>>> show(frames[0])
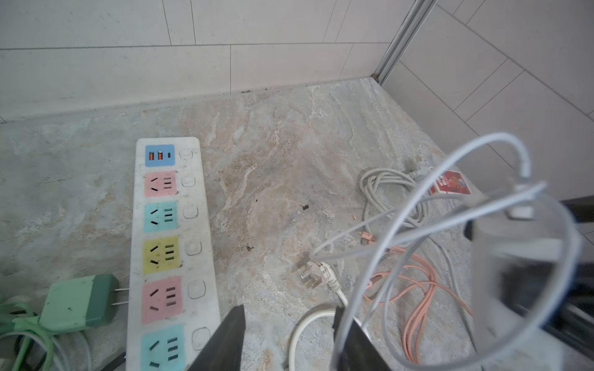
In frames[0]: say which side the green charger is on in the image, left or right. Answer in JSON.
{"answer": "left"}
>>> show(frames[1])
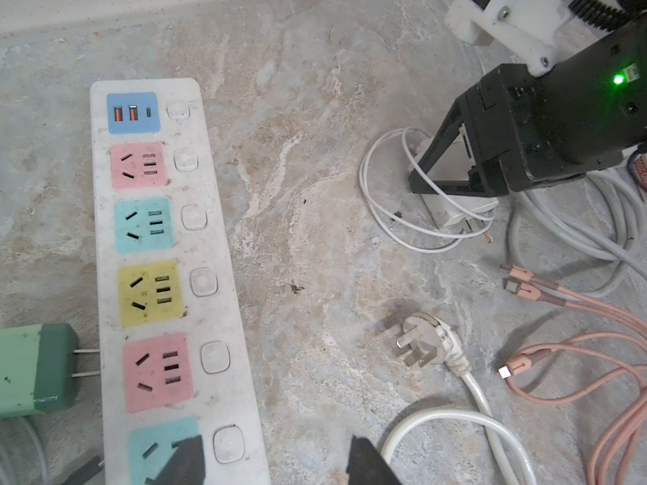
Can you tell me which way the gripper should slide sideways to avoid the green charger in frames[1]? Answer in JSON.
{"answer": "right"}
